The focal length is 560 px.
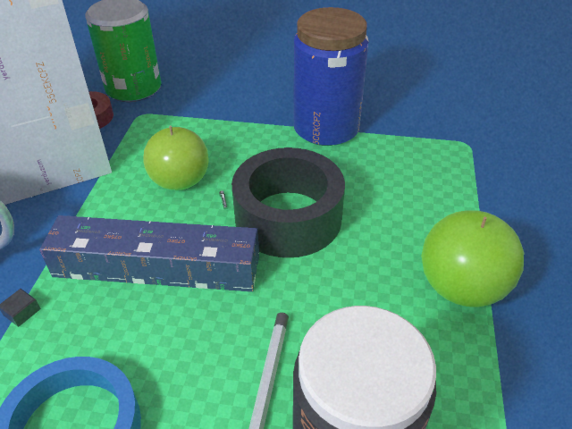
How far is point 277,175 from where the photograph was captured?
58.4 centimetres

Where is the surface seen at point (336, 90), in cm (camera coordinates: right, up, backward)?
(5.4, 13.2, -60.3)

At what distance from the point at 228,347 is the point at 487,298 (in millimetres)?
216

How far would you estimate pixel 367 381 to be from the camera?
30.5 centimetres

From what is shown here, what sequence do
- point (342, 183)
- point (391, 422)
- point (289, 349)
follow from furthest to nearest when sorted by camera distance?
point (342, 183)
point (289, 349)
point (391, 422)

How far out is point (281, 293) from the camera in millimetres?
507

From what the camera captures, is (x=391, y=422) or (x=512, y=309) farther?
(x=512, y=309)

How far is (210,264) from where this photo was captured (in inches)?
19.16

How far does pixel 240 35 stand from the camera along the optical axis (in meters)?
0.861

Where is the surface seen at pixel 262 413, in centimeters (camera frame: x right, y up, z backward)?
(-1.7, -14.7, -41.6)

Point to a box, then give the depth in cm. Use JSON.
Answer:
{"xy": [152, 253], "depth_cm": 49.0}

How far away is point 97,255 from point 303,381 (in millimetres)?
260

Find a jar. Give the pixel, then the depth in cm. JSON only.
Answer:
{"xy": [329, 75], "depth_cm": 59.0}

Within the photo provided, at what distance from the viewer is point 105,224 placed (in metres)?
0.515

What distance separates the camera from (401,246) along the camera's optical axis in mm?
547

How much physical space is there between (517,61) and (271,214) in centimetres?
49.7

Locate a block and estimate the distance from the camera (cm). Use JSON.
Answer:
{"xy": [19, 307], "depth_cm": 47.8}

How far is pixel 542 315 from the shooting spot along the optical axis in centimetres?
48.9

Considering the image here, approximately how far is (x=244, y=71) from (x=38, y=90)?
317mm

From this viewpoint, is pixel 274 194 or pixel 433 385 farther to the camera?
pixel 274 194
